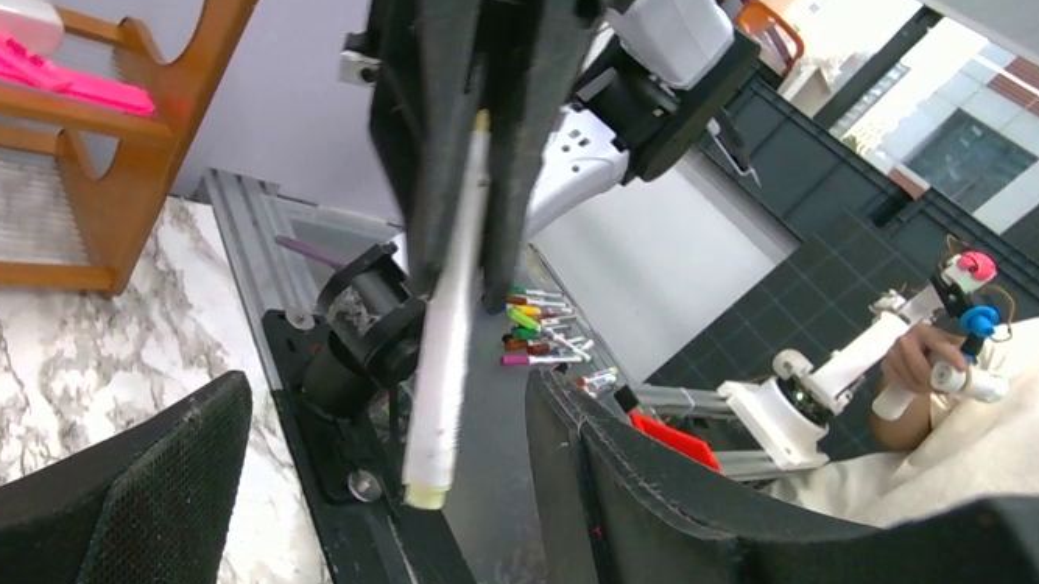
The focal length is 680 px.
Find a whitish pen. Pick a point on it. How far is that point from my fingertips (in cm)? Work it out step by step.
Where the fingertips would meet: pixel (387, 383), depth ≈ 14.9 cm
Whitish pen: pixel (440, 338), depth ≈ 18.2 cm
Ahead = object depth - fingertip depth = 18.2 - 14.9 = 3.3 cm
Right of the fingertips ≈ 1.2 cm
Down from the fingertips ≈ -0.8 cm
Straight-line distance = √(ahead² + right² + down²) = √(3.3² + 1.2² + (-0.8)²) = 3.6 cm
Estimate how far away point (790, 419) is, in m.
0.99
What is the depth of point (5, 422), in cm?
41.3
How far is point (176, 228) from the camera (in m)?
0.65
